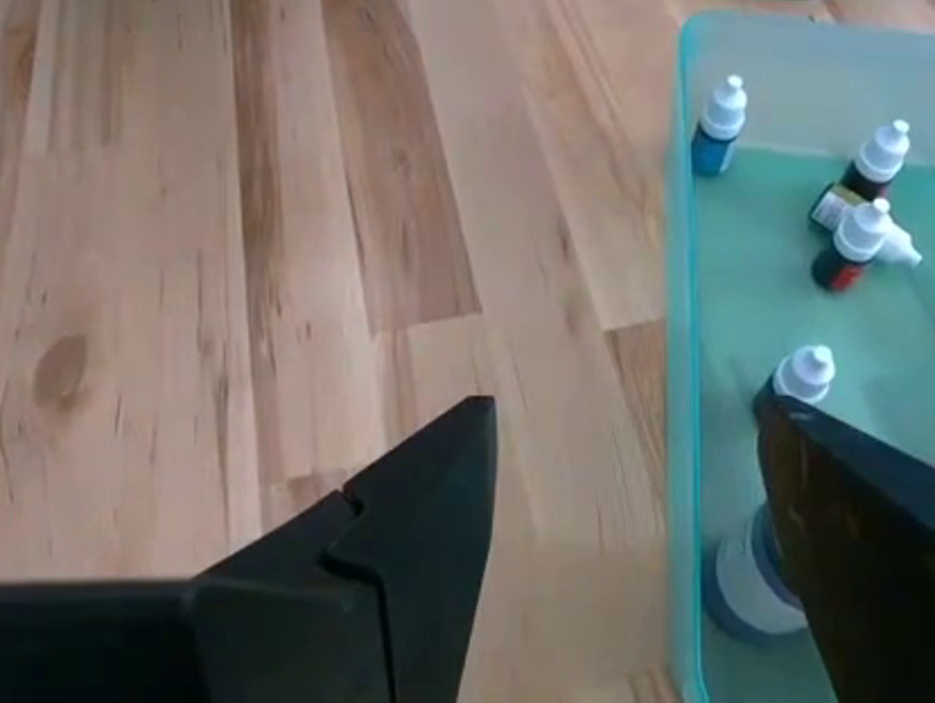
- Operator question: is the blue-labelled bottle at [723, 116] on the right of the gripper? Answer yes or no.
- Yes
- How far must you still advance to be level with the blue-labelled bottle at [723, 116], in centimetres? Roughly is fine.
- 21 cm
